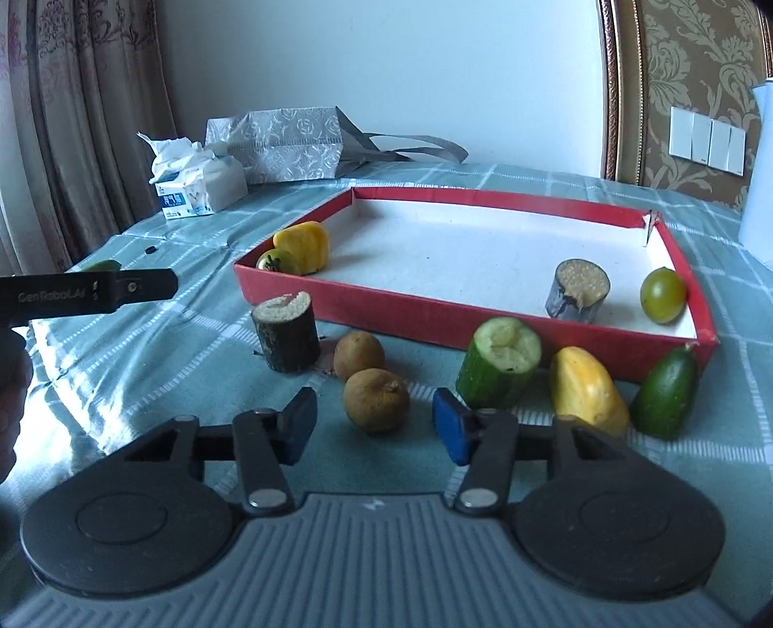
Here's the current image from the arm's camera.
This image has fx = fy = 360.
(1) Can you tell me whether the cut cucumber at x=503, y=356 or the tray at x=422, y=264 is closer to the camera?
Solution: The cut cucumber.
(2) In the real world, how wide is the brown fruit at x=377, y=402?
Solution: 3.0 cm.
